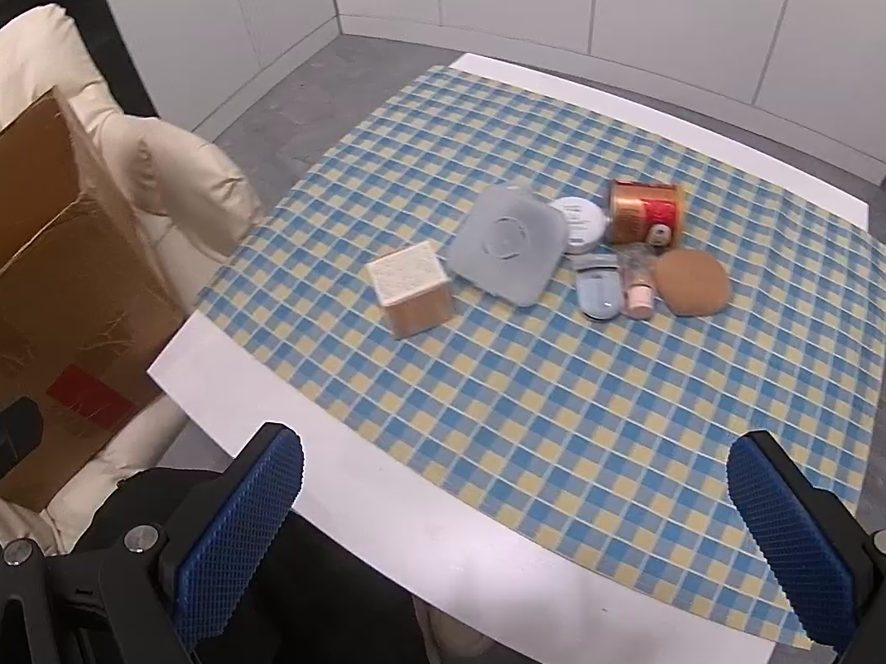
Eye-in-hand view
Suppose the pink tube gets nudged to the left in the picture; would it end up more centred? yes
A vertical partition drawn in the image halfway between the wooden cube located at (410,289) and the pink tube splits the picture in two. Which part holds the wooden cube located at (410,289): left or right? left
